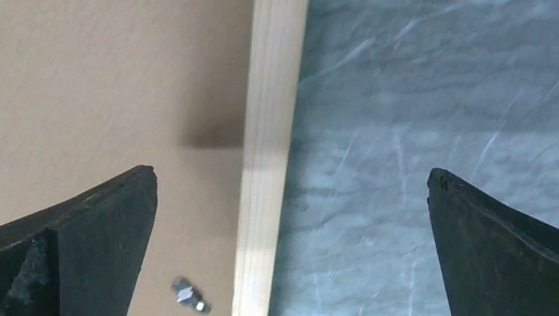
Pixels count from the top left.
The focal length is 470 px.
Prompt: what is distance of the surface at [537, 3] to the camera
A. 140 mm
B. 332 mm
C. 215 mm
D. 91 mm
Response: A.

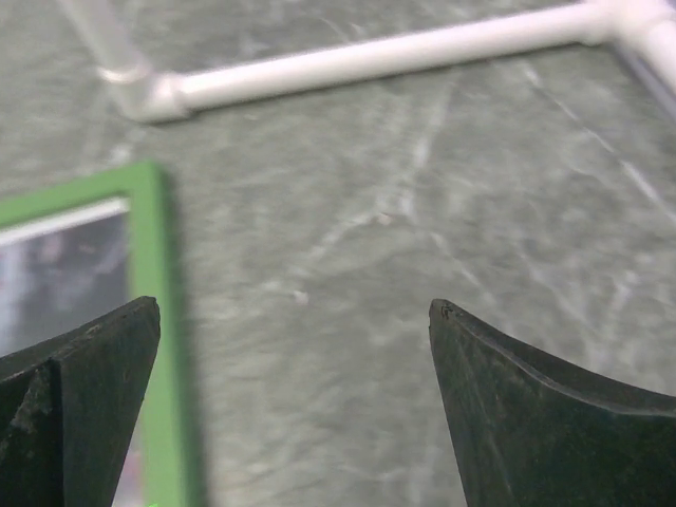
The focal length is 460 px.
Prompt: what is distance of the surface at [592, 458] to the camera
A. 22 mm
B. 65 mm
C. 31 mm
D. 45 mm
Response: B.

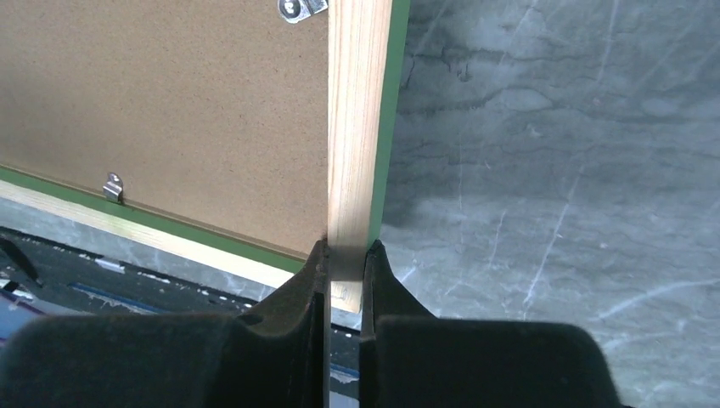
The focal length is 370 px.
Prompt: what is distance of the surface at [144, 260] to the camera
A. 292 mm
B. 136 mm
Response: A.

